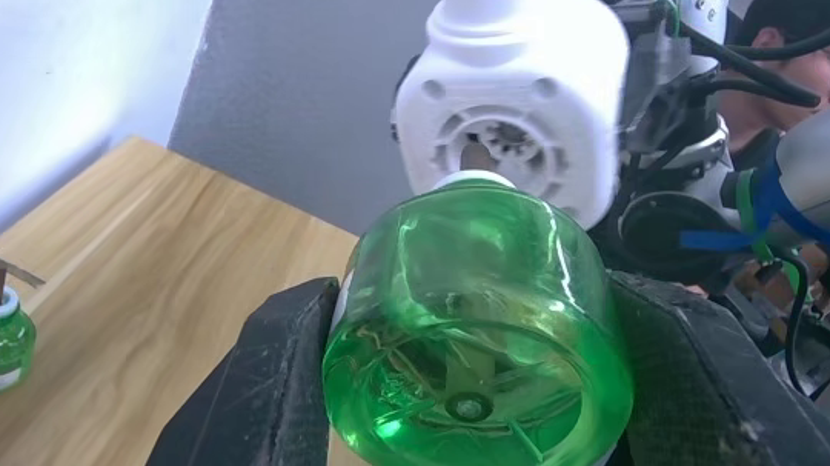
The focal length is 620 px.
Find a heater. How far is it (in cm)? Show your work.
Position in the image: (523, 106)
Edges: (426, 29), (625, 69)
Size in pixels = √((625 - 426)² + (69 - 29)²) = 203 px
Physical size ≈ 4.5 cm
Depth = focal length × physical size / size in pixels = 620 × 4.5 / 203 = 13.7 cm
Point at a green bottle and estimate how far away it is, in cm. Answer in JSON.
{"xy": [471, 336], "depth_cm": 8.0}
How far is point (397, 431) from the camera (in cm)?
9.4
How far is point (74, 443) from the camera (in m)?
0.327
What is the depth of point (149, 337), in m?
0.405
